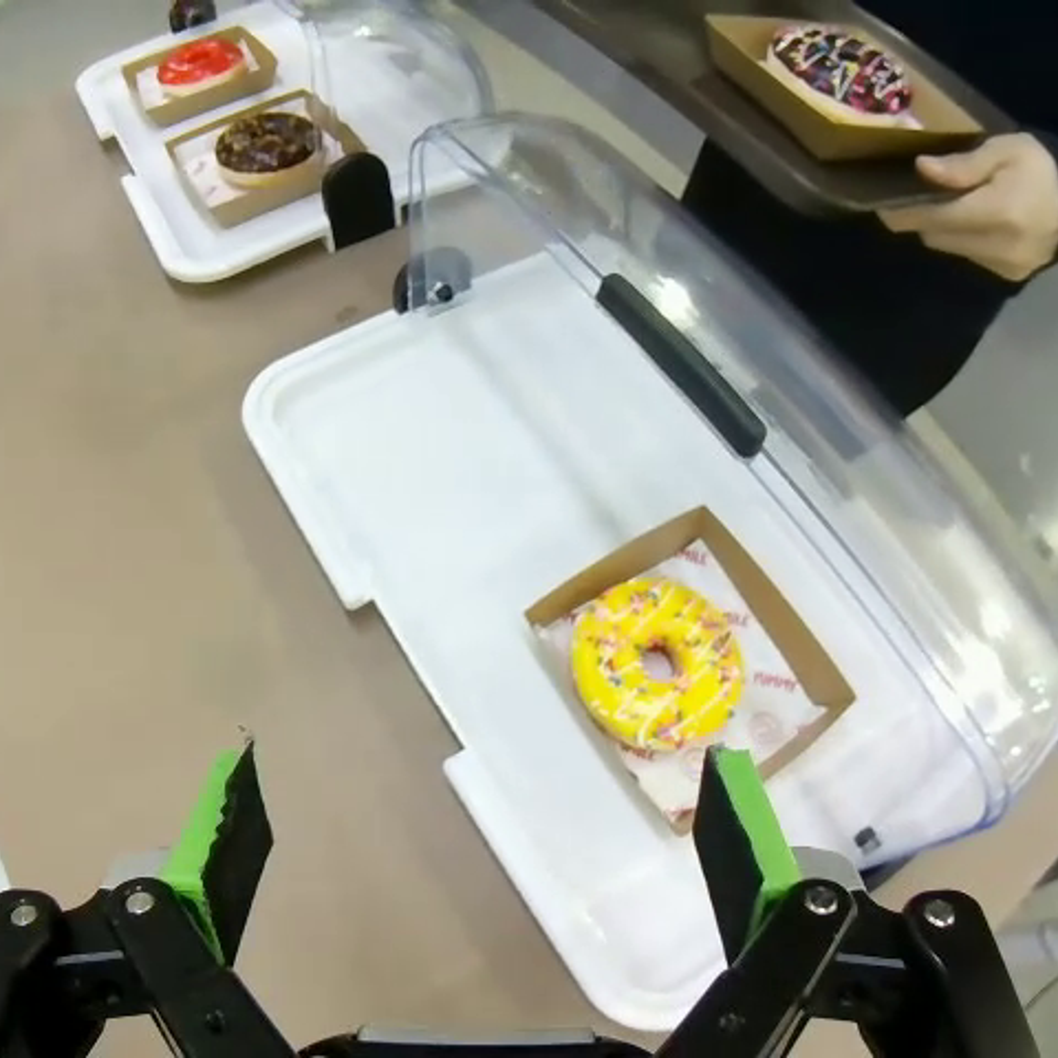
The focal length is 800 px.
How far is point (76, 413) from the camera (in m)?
0.520
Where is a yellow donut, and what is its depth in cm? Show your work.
Location: (655, 715)
Edge pixels: (622, 585), (689, 739)
Apparent span = √((689 - 622)² + (739 - 585)²) = 168 px
Real span ≈ 8.9 cm
Distance = focal length · real span / apparent span = 800 · 8.9 / 168 = 42.4 cm
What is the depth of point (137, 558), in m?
0.469
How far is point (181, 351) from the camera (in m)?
0.544
